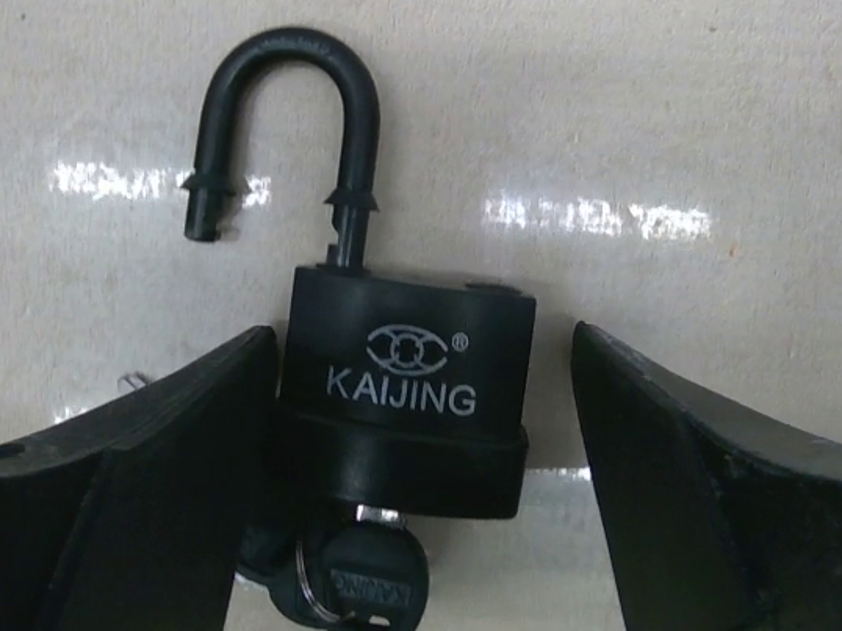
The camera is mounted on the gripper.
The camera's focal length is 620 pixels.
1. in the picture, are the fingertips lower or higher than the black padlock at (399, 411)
higher
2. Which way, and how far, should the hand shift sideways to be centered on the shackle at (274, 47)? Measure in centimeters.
3.3 to the left
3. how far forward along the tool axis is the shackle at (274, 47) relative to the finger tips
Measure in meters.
0.043
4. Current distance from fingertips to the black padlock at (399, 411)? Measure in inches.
1.1
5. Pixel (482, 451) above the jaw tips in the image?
no
